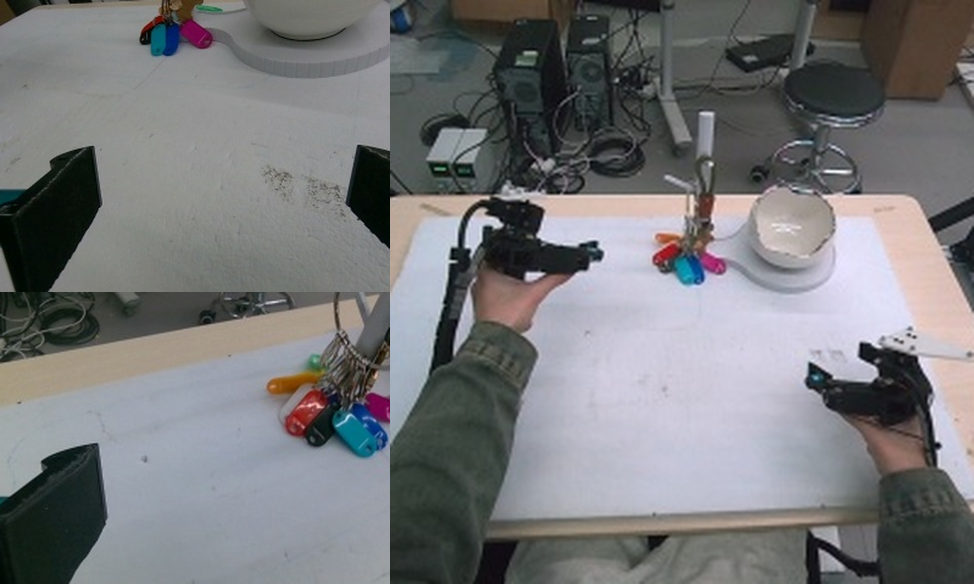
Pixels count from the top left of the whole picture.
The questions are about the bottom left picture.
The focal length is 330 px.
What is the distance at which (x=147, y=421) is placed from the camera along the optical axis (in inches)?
11.41

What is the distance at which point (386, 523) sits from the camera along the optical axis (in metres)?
0.238

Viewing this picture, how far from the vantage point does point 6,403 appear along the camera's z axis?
31.5cm

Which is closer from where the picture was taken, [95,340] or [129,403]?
[129,403]

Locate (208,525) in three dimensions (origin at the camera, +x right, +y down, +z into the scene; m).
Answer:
(0.010, 0.062, 0.235)

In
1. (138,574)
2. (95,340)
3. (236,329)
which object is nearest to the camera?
(138,574)

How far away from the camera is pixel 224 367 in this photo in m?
0.335

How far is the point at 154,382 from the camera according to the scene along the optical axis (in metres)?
0.318

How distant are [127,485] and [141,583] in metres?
0.071

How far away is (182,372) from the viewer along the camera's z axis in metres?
0.328

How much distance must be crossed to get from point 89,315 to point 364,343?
1361 mm

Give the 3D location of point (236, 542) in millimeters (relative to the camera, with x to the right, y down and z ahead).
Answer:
(29, 72, 228)

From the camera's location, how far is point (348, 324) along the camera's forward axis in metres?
0.425

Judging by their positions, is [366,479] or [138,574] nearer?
[138,574]

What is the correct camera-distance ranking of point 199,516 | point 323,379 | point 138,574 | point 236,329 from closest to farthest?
1. point 138,574
2. point 199,516
3. point 323,379
4. point 236,329

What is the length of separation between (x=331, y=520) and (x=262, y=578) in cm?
7.0

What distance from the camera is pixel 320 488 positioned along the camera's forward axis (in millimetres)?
254

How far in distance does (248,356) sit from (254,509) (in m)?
0.173

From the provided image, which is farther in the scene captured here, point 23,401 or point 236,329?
point 236,329

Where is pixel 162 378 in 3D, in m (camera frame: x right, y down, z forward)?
(-0.030, -0.057, 0.322)

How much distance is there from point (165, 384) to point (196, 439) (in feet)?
0.228

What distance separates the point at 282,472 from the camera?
26.2 cm
